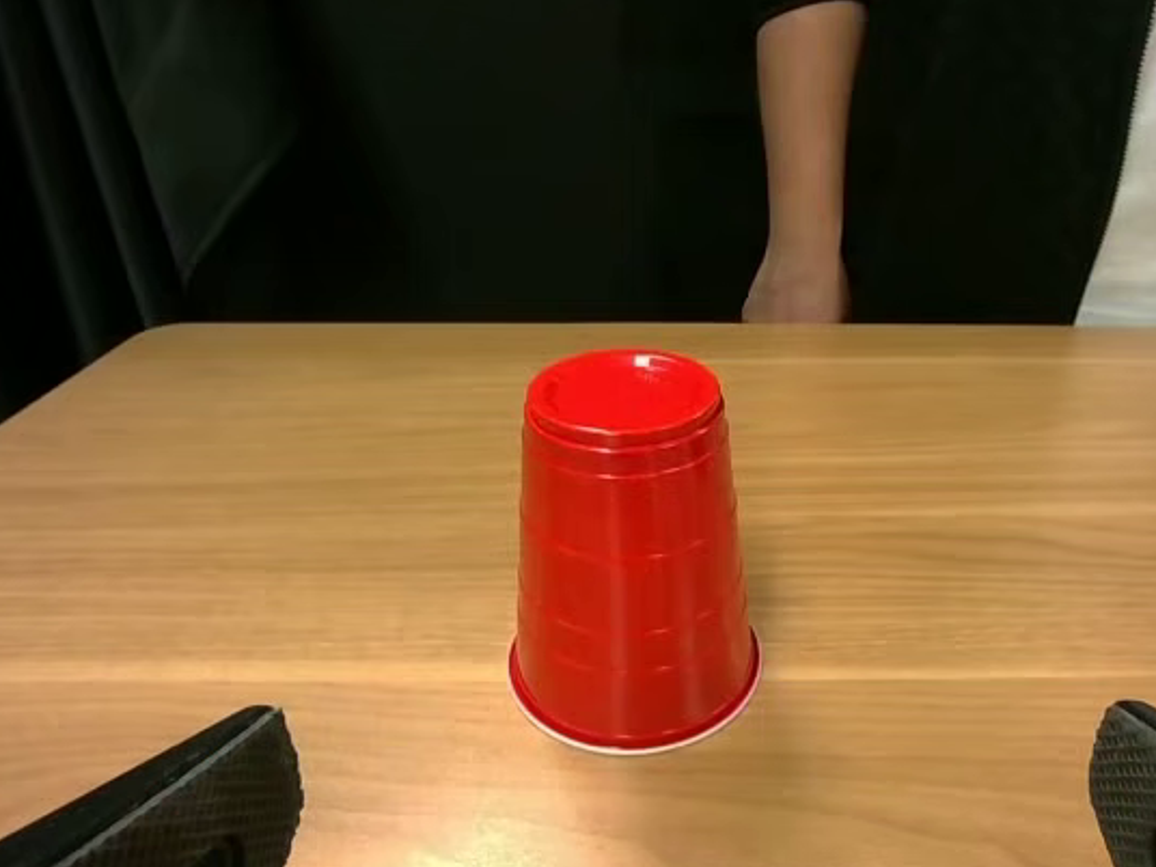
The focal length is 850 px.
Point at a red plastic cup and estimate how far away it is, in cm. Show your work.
Position in the image: (632, 652)
Edge pixels: (635, 352), (635, 751)
Span in the image = 751 − 352 = 399 px
Actual span ≈ 13.5 cm
Depth = focal length × actual span / span in the image = 850 × 13.5 / 399 = 28.8 cm
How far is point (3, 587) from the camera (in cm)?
35.8
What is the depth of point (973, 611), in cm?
34.8
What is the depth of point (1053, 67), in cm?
57.1
